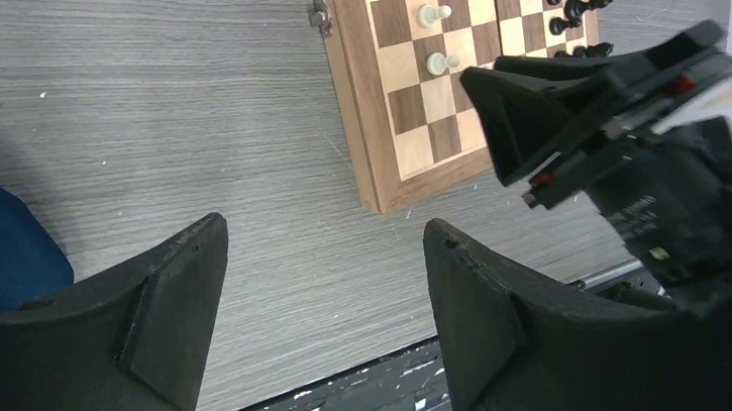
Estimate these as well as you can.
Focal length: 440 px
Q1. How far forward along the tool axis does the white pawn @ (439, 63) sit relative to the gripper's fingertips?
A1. Close to 7 inches.

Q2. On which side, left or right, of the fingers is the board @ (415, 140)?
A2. Going by the photo, right.

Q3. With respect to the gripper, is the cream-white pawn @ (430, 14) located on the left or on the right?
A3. Easy: right.

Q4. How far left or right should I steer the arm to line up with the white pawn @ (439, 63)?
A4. Best guess: 3 inches right.

